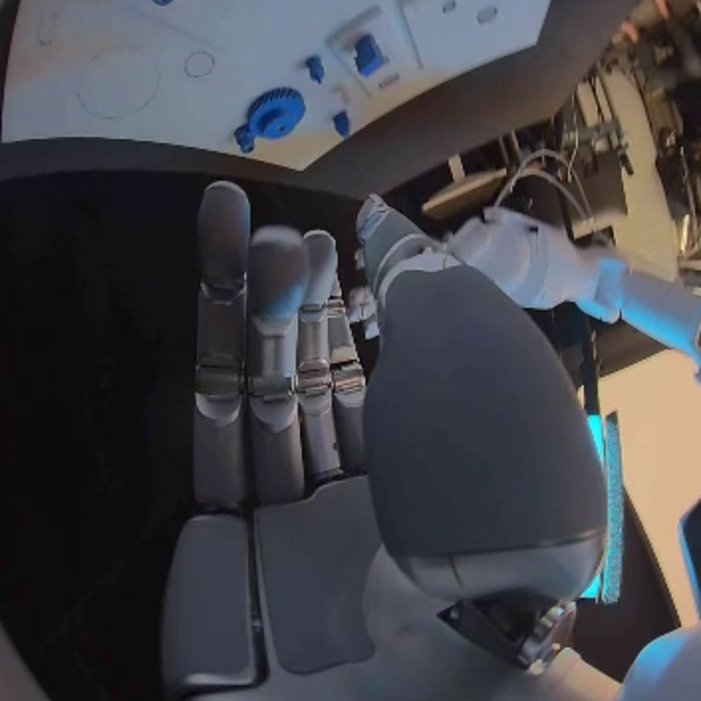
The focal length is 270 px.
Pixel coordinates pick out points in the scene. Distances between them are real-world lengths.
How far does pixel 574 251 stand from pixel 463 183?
1346mm

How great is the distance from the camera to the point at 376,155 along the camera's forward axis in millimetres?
474

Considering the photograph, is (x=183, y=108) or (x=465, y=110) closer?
(x=183, y=108)

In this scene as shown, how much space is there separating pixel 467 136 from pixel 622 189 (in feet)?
4.111

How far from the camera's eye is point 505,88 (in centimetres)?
31.7

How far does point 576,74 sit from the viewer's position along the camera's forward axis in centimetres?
27.1

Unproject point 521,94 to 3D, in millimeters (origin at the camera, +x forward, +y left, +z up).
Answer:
(341, -316, 391)

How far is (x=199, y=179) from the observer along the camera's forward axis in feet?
0.958

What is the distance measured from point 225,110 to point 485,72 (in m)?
0.357

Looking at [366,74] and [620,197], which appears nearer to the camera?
[366,74]

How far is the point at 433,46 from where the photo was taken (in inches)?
7.79

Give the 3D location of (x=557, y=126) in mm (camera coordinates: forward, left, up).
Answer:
(510, -594, 523)

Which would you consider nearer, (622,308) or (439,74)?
(439,74)

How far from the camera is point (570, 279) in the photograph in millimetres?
349

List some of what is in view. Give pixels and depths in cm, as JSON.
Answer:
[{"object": "gear", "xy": [279, 112], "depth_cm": 22.3}]

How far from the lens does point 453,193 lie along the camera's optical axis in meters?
1.506

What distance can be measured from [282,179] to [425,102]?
0.854 feet

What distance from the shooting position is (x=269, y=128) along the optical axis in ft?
0.762
